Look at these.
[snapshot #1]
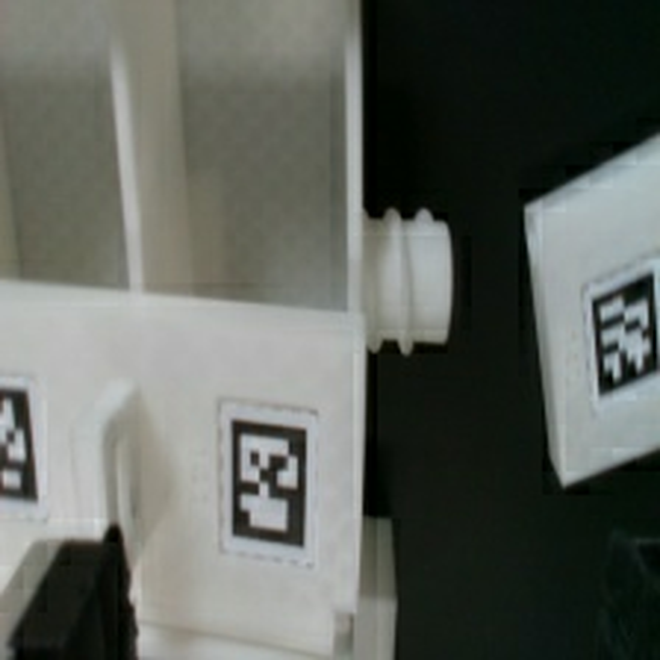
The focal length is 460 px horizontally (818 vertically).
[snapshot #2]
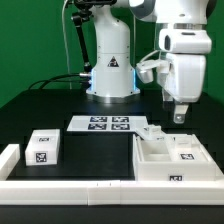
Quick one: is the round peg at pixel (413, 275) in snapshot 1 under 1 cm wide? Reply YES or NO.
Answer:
NO
